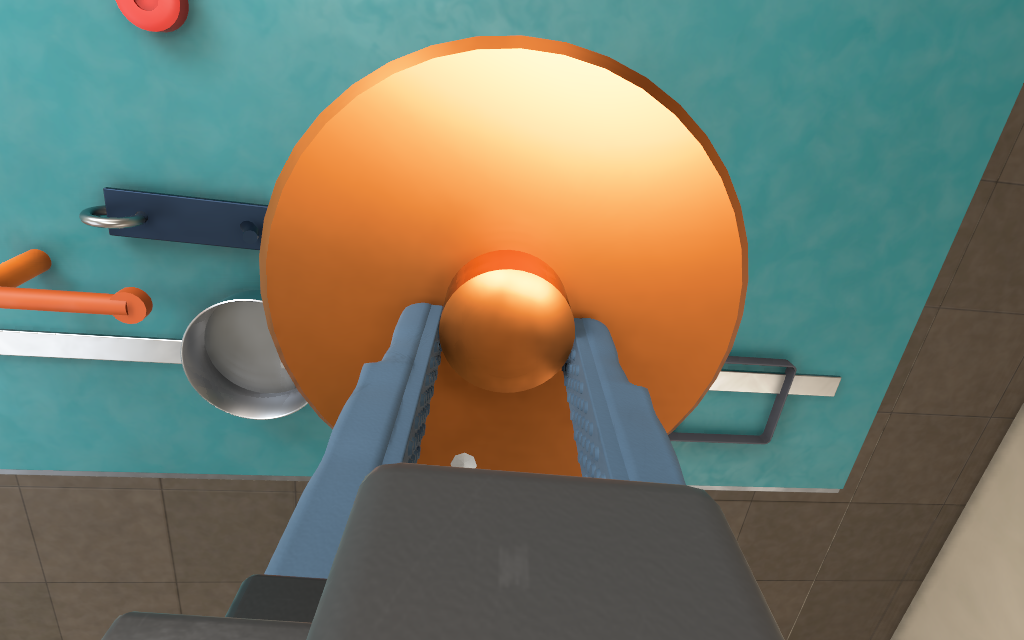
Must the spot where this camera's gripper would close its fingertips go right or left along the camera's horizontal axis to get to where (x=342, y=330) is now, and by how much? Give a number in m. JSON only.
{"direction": "left", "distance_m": 0.048}

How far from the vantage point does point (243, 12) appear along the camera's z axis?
59.8 cm

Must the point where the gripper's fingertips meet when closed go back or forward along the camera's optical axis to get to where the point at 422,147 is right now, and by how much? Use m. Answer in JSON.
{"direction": "back", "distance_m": 0.019}

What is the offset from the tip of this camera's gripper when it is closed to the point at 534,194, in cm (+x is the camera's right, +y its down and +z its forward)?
(0.8, -3.9, -1.4)

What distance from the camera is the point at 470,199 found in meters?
0.15

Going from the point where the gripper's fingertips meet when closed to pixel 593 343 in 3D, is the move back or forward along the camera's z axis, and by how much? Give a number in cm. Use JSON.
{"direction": "back", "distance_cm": 1.9}

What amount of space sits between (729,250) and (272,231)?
0.419 feet

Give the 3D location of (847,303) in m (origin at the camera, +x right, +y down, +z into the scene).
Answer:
(0.482, -0.024, 0.826)

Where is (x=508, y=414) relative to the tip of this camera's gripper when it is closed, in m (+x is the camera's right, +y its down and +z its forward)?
(0.001, 0.025, 0.014)

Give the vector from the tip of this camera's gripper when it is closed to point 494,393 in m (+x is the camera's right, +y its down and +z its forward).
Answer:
(-0.003, 0.018, 0.011)

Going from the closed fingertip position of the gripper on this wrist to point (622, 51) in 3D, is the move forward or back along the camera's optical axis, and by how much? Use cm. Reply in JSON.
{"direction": "forward", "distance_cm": 48.5}

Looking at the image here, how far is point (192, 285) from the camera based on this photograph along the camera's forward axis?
0.71m

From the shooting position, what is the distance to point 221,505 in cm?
185.1

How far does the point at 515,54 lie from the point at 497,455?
4.73 inches

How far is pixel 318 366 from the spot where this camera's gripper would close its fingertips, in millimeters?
58

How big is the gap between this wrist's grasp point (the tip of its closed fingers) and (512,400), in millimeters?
24

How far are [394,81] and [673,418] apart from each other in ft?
0.42

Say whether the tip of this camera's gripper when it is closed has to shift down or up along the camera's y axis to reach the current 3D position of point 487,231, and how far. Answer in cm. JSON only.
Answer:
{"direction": "up", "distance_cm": 2.9}

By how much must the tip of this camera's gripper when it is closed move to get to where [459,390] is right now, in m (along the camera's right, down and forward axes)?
(-0.014, 0.017, 0.010)

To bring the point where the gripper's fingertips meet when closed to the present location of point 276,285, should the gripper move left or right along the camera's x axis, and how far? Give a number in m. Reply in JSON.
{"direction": "left", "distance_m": 0.065}
